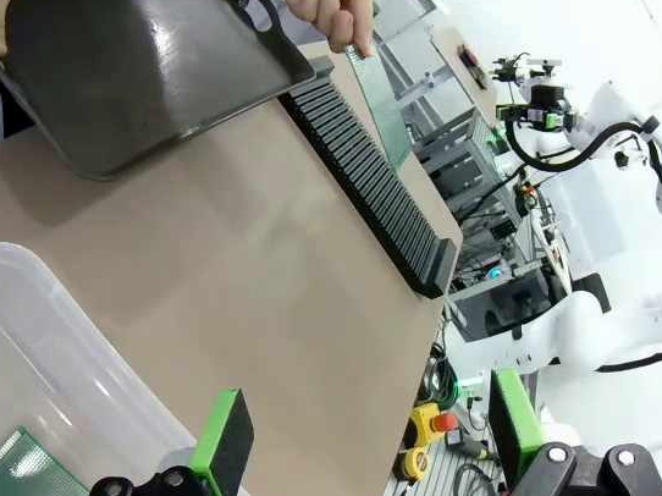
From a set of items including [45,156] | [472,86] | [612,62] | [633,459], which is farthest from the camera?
[612,62]

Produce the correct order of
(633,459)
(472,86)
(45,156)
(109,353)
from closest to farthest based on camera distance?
(633,459) → (109,353) → (45,156) → (472,86)

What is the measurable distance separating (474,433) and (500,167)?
1.806 metres

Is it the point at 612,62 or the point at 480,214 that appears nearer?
the point at 480,214

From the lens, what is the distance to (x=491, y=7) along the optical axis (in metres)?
3.444

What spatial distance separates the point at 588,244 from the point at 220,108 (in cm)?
244.2

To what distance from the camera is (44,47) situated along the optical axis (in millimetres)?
338

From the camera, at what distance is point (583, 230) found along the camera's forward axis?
2323 mm

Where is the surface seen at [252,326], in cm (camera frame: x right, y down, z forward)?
(-8.8, 8.8, 48.4)

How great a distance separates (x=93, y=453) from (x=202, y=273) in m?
0.223

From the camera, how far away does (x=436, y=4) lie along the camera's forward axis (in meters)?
2.832

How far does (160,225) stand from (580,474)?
43.7cm

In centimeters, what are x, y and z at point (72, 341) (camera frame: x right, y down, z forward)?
(-17.2, 6.1, 25.5)

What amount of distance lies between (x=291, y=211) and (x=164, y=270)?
236 millimetres

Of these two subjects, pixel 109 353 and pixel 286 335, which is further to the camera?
pixel 286 335

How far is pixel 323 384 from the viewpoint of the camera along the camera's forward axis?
0.532m

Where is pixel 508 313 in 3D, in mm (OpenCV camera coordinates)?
(1558, 563, 3644)

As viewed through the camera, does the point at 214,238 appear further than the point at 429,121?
No

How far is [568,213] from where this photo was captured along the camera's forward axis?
2397 millimetres

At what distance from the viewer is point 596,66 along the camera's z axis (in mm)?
3331

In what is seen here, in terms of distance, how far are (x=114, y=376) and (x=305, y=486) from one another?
0.284 meters

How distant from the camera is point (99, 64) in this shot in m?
0.387

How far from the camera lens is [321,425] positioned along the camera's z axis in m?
0.500
